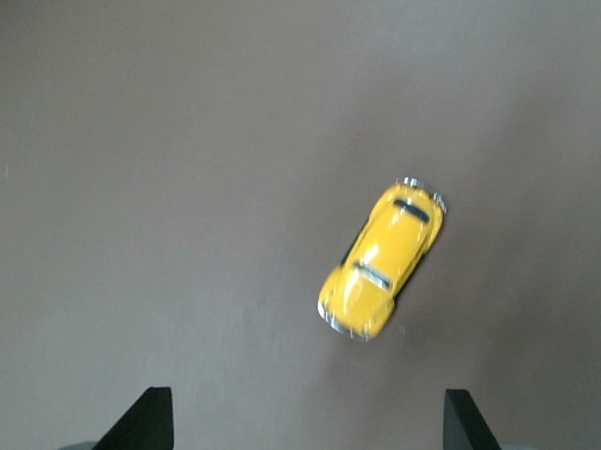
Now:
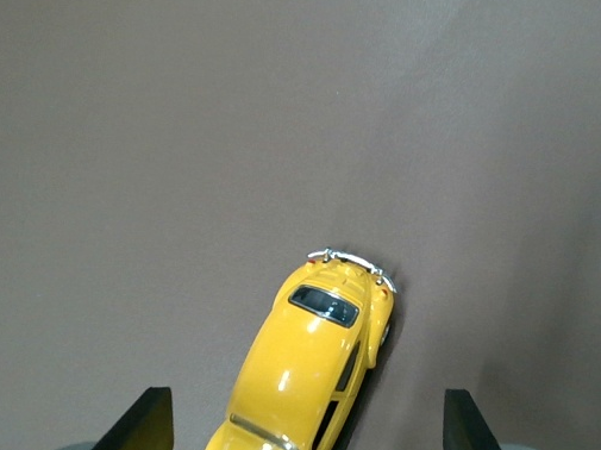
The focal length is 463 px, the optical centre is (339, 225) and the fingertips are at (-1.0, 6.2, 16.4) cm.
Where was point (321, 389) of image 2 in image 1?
[407, 254]
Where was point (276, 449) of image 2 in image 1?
[373, 281]
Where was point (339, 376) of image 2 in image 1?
[416, 251]
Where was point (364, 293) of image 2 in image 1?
[431, 208]
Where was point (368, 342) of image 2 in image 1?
[429, 237]
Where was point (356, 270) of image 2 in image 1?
[424, 195]
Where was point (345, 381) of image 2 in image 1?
[416, 255]
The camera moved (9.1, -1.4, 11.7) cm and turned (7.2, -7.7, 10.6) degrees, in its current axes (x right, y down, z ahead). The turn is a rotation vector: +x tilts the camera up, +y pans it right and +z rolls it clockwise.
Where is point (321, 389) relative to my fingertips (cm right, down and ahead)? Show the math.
In image 1: (407, 254)
Lens distortion: small
Without the rotation = (407, 254) rotated by (-7.2, 7.7, -10.6) degrees = (483, 295)
Shift in x = 483 - 321 = 162 px
Pixels from centre = 483 - 339 = 144 px
Depth = (focal length * move right - pixels from centre * move ahead) / shift = (463 * 9.1 - 144 * 11.7) / 162 = (4213.3 - 1684.8) / 162 = 2528.5 / 162 = 15.6 cm
Right of the camera = (x - centre x) * depth / focal length = (321 - 339) * 15.6 / 463 = -0.6 cm
Down from the camera = (y - centre y) * depth / focal length = (389 - 225) * 15.6 / 463 = 5.5 cm
Offset = (right, down, depth) - fingertips = (-0.6, 5.5, 15.6) - (-1.0, 6.2, 16.4) = (0.4, -0.7, -0.8) cm
Between the fingers? yes
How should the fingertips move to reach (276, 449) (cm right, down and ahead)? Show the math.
In image 1: (373, 281)
Lens distortion: small
Without the rotation = (373, 281) rotated by (-7.2, 7.7, -10.6) degrees = (454, 329)
Shift in x = 454 - 276 = 178 px
Pixels from centre = 454 - 339 = 115 px
Depth = (focal length * move right - pixels from centre * move ahead) / shift = (463 * 9.1 - 115 * 11.7) / 178 = (4213.3 - 1345.5) / 178 = 2867.8 / 178 = 16.1 cm
Right of the camera = (x - centre x) * depth / focal length = (276 - 339) * 16.1 / 463 = -2.2 cm
Down from the camera = (y - centre y) * depth / focal length = (449 - 225) * 16.1 / 463 = 7.8 cm
Offset = (right, down, depth) - fingertips = (-2.2, 7.8, 16.1) - (-1.0, 6.2, 16.4) = (-1.2, 1.6, -0.3) cm
Between the fingers? maybe
